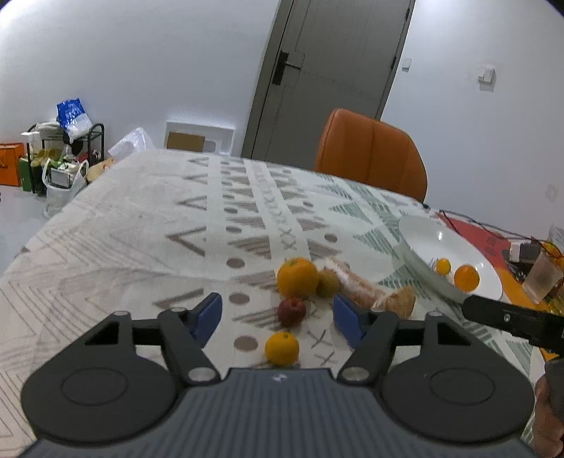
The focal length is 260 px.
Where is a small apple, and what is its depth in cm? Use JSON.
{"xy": [291, 311], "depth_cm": 20.5}
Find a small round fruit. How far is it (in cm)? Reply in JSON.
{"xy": [328, 283], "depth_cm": 24.4}
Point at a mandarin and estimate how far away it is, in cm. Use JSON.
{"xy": [466, 277], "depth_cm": 29.7}
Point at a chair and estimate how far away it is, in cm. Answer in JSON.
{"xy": [370, 155], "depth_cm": 84.6}
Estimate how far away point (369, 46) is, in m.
1.35
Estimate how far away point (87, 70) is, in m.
1.12
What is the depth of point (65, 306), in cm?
15.4
